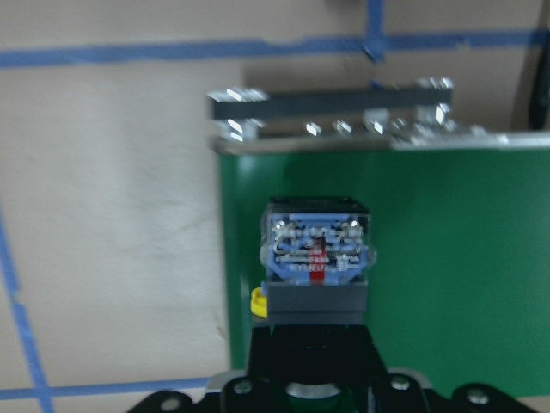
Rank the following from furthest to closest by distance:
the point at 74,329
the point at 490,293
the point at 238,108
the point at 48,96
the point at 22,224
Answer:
the point at 74,329, the point at 22,224, the point at 48,96, the point at 490,293, the point at 238,108

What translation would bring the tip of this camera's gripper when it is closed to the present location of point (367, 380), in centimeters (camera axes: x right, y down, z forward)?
(1.5, -0.5, -4.0)

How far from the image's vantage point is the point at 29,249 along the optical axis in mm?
263

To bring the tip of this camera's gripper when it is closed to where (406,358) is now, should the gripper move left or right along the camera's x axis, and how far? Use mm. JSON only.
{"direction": "right", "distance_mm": 56}

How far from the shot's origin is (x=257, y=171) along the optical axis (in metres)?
0.18

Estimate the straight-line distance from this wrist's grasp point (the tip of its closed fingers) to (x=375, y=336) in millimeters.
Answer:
62

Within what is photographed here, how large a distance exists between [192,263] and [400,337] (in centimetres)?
14.1

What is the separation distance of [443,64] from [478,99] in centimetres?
3.2

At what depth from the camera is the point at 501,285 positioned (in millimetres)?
202

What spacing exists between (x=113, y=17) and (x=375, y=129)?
15.7cm

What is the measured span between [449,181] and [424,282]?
0.05 metres

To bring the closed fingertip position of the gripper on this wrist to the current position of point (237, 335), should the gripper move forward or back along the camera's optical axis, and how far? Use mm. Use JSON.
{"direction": "forward", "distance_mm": 47}

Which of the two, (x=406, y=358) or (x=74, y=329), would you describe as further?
(x=74, y=329)

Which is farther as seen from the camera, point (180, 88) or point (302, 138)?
point (180, 88)

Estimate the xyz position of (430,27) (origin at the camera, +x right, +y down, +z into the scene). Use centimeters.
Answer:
(8.8, -10.4, 22.9)

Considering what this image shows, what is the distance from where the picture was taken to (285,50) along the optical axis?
229mm

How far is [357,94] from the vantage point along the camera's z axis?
0.19 metres

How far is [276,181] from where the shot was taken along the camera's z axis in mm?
178

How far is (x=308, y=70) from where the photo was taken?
233 millimetres

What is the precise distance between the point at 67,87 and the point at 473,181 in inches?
8.84

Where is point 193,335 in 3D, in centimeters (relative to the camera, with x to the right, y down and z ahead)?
(-6.1, 9.3, 29.2)

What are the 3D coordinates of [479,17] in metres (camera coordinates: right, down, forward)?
(0.116, -0.109, 0.228)

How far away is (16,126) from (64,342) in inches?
6.11

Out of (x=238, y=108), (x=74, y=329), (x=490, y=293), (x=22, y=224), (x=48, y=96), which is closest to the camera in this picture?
(x=238, y=108)

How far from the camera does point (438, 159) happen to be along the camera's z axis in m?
0.18

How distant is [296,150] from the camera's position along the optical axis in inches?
6.88

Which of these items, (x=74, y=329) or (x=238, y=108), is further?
(x=74, y=329)
